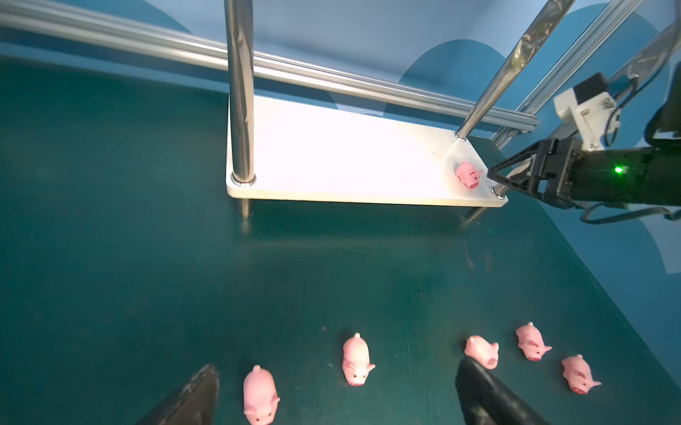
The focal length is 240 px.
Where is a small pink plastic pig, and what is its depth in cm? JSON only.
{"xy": [261, 400], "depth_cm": 22.3}
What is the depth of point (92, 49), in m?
0.383
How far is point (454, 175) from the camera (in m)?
0.442
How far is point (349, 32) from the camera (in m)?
0.447
